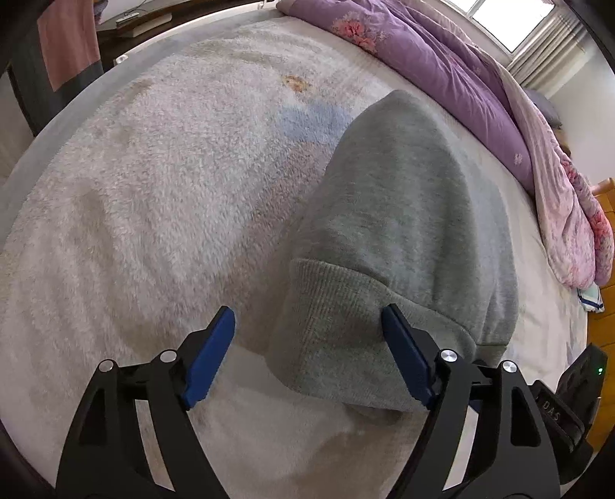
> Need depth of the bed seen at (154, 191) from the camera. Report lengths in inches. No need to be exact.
roughly 5 in
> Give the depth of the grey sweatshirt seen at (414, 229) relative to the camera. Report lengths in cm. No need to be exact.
roughly 12 cm
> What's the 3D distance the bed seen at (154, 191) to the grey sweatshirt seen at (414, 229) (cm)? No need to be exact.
roughly 17 cm
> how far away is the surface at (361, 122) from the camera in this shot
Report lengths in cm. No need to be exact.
roughly 14 cm
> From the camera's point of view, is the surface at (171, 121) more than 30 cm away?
no
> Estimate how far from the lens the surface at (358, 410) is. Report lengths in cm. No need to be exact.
roughly 15 cm
